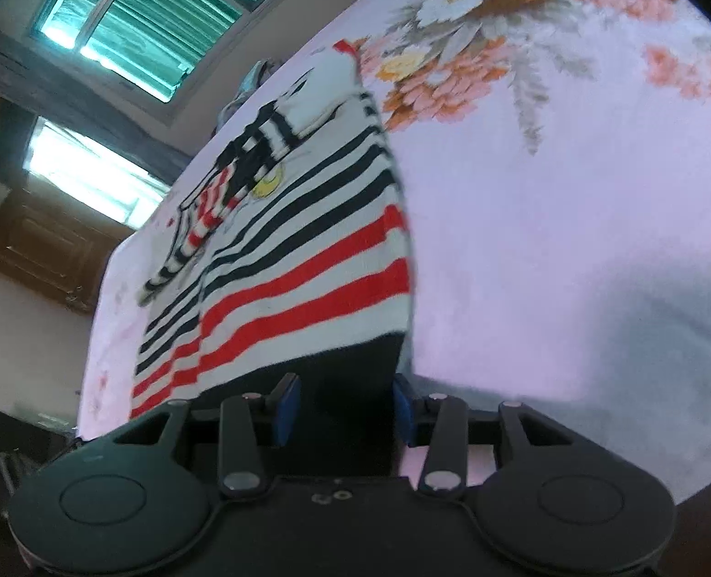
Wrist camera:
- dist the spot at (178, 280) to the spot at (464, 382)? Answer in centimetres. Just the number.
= 41.3
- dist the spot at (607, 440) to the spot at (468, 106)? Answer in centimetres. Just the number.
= 20.7
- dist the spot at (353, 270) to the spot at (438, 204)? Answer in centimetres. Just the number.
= 6.1
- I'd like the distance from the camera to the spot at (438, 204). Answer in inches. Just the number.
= 7.0
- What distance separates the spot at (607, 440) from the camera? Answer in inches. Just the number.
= 3.3
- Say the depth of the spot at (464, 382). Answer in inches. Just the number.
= 5.1
